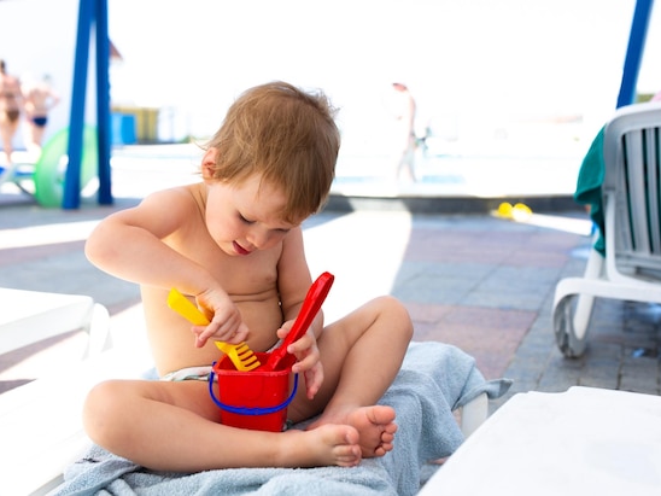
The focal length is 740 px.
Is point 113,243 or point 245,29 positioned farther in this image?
point 245,29

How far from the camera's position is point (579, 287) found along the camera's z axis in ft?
8.35

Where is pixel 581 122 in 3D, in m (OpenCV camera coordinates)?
(8.22, -4.10, 24.25)

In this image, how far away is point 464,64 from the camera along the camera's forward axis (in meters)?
26.6

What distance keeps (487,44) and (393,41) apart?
3.53m

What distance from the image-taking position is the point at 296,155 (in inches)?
51.8

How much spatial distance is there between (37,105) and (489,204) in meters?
6.50

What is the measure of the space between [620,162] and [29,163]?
23.6ft

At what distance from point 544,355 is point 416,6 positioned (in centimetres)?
2582

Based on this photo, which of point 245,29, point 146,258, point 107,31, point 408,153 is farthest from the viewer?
point 245,29

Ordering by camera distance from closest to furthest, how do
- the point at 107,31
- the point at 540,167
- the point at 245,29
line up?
the point at 107,31, the point at 540,167, the point at 245,29

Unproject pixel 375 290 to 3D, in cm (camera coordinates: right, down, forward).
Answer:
(24, 22, 390)

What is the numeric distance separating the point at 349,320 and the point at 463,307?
6.70ft

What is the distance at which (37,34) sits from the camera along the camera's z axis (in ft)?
54.1

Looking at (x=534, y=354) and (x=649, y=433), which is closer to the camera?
(x=649, y=433)

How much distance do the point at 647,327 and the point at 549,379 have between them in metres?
0.98

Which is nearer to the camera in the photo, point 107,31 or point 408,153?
point 107,31

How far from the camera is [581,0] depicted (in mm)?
30651

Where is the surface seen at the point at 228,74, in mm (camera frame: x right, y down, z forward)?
(-3941, -6716, 28814)

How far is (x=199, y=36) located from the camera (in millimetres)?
31578

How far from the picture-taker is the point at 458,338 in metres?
2.97

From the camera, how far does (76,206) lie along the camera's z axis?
7.77 metres

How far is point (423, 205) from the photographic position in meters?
7.91
